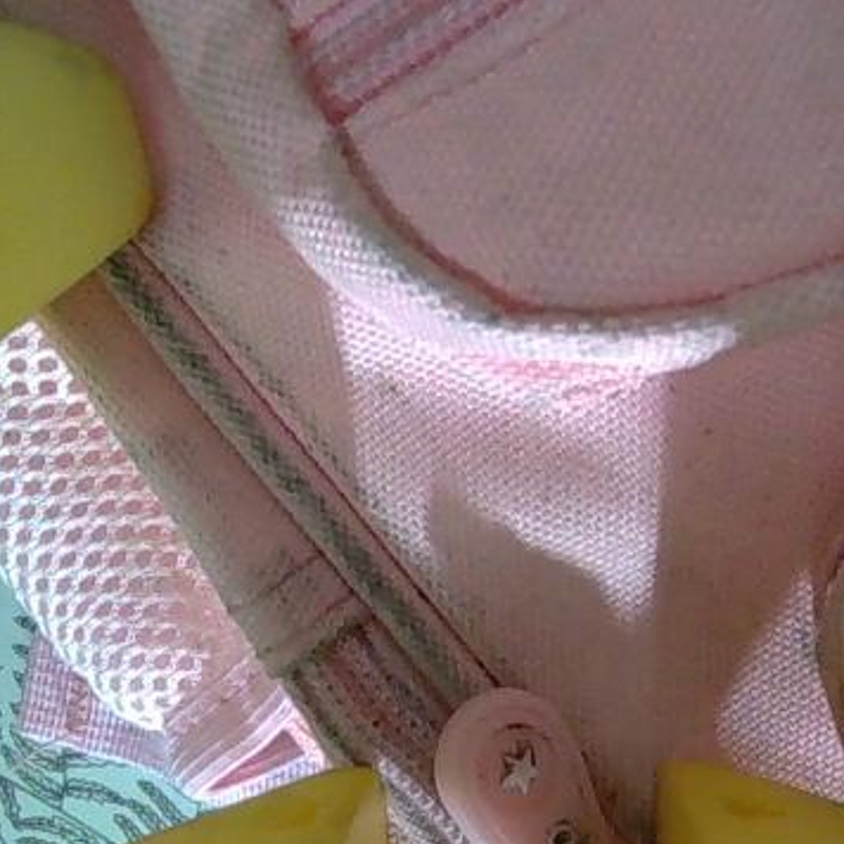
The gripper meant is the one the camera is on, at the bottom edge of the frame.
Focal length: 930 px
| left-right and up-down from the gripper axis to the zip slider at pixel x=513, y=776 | left by 0.001 m / up by 0.009 m |
